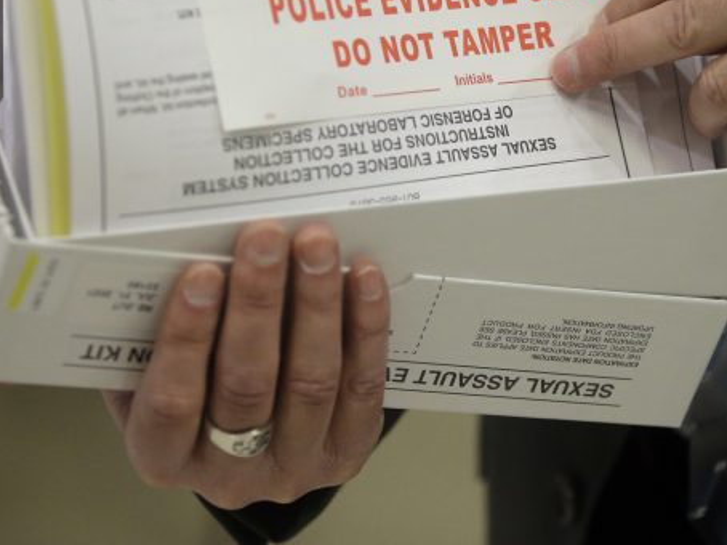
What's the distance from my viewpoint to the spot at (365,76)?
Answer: 46.3 cm.
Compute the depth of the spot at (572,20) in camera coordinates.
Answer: 49.1 cm.
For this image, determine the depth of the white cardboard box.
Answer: 47.3 cm.
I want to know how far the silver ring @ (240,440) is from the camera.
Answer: 49.6 cm.
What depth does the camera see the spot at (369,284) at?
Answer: 46.4 cm.
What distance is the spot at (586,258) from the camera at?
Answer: 48.7 cm.
